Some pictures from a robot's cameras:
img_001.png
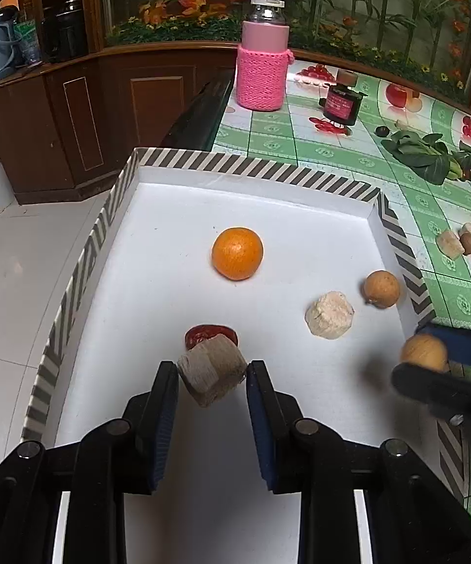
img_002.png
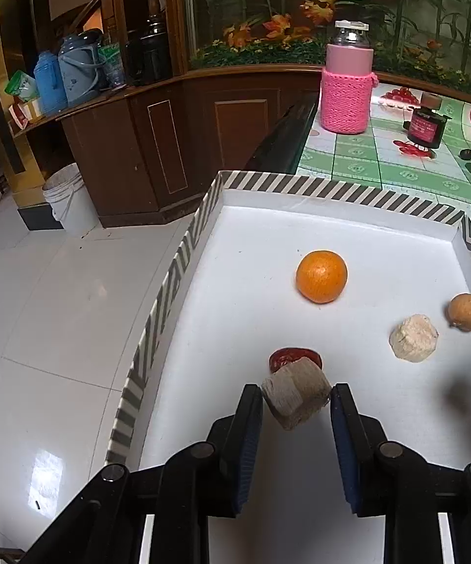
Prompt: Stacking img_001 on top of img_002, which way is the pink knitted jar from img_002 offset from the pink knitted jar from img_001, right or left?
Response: right

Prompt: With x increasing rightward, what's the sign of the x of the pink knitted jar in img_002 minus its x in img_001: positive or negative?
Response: positive

